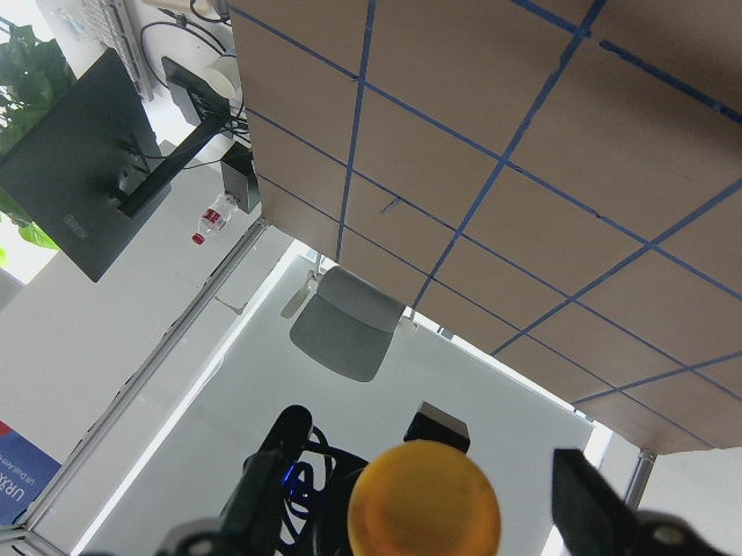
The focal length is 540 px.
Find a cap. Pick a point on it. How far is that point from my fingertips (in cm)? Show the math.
Where the fingertips would meet: pixel (413, 472), depth ≈ 16.0 cm
Cap: pixel (424, 505), depth ≈ 16.8 cm
Ahead = object depth − fingertip depth = 16.8 − 16.0 = 0.8 cm
Right of the fingertips ≈ 0.4 cm
Down from the fingertips ≈ 1.3 cm
Straight-line distance = √(ahead² + right² + down²) = √(0.8² + 0.4² + 1.3²) = 1.6 cm
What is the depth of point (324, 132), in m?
0.969
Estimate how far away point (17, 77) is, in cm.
244.9
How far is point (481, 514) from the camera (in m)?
0.166
